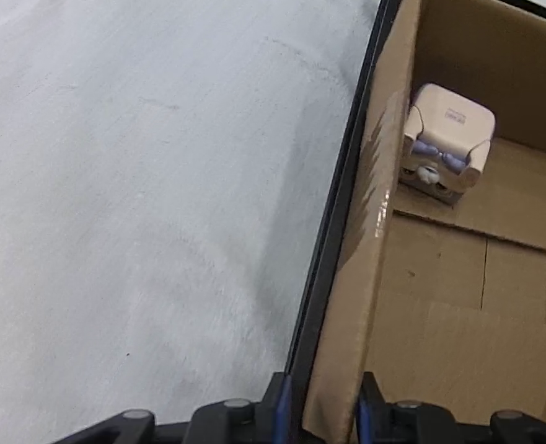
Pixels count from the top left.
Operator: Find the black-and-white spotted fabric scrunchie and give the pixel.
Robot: can't see any black-and-white spotted fabric scrunchie
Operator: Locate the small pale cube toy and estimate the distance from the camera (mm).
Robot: (x=447, y=142), 205 mm
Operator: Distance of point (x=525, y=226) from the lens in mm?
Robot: 232 mm
